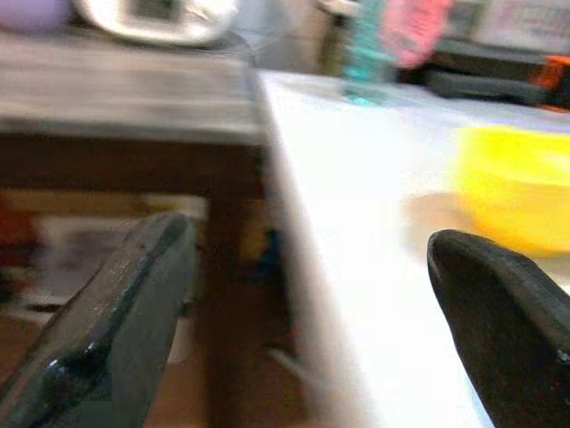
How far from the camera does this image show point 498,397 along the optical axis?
0.07 meters

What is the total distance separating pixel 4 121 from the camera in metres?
0.34

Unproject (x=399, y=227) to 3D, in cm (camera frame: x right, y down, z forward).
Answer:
(7.3, 0.9, 23.4)

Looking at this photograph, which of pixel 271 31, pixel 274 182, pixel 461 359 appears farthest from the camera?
pixel 271 31

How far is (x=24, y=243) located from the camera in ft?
3.15

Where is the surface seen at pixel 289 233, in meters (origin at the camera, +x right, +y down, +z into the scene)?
(0.004, 0.014, 0.273)

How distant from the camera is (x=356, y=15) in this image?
48.7cm

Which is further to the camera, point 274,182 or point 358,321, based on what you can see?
point 274,182

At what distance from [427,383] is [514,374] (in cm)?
7.6

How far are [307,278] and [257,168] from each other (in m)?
0.22

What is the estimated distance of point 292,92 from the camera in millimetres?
540

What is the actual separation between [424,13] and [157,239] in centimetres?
67.5

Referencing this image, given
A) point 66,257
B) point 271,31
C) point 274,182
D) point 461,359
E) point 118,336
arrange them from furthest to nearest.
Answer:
point 271,31 → point 66,257 → point 274,182 → point 461,359 → point 118,336

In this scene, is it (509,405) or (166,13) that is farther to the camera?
(166,13)

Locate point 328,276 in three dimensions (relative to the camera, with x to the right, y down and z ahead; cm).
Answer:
(2.3, 3.3, 19.2)

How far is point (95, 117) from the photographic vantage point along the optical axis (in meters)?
0.35

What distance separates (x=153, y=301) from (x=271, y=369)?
0.94m

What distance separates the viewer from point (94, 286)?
67mm

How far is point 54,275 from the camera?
0.81 m

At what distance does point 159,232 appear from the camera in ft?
0.27

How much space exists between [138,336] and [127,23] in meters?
0.74

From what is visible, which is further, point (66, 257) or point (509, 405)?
point (66, 257)

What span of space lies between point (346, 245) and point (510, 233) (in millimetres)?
100
